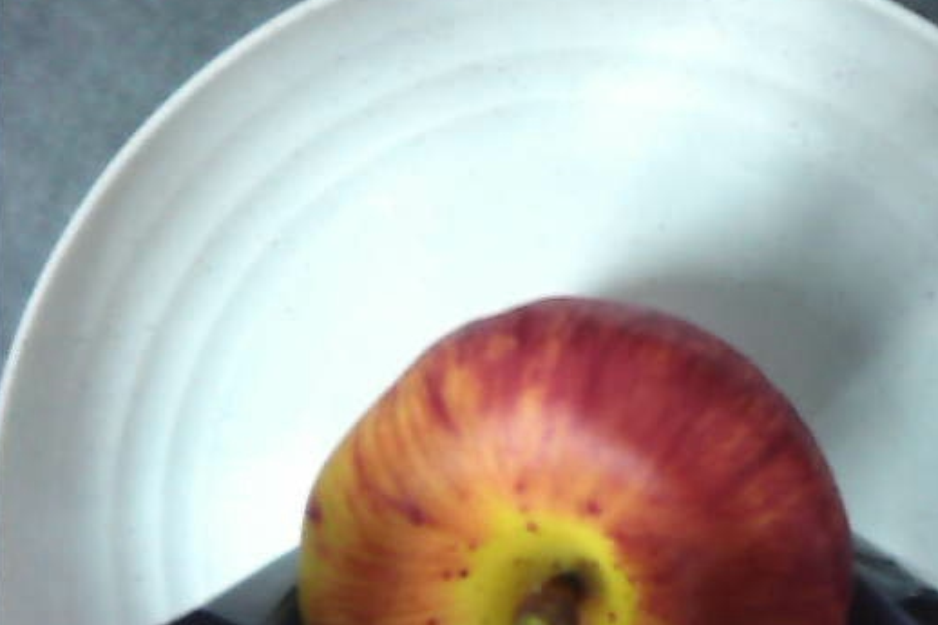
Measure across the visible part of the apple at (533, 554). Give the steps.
Actual size: about 6.3 cm
Edge pixels: (301, 553), (850, 557)
Size in the image = sqrt((850 - 301)^2 + (557 - 553)^2) = 549 px
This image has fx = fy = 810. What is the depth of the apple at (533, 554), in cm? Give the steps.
Depth = focal length * actual size / size in the image = 810 * 6.3 / 549 = 9.3 cm
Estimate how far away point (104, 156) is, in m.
0.164
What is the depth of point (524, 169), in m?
0.149
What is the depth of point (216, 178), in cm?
14.1
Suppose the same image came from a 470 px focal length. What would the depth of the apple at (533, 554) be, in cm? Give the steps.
Depth = focal length * actual size / size in the image = 470 * 6.3 / 549 = 5.4 cm
